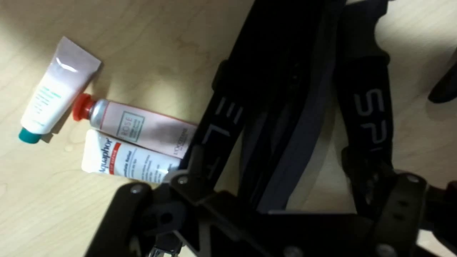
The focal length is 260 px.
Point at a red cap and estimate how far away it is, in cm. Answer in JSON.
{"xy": [84, 102], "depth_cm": 15.5}
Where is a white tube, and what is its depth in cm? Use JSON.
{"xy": [73, 66], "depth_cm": 15.6}
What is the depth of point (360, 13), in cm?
14.2
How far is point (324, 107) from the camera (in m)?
0.15
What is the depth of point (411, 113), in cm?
17.3
